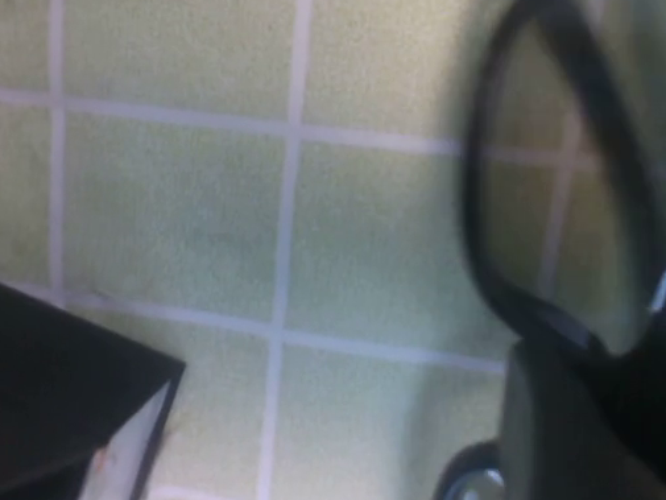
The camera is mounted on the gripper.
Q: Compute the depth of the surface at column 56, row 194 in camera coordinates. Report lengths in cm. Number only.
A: 16.2
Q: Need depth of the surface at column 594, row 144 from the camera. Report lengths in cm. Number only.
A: 13.8
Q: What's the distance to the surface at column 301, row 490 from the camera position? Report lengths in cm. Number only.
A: 17.3
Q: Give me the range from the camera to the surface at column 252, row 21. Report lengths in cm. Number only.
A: 14.5
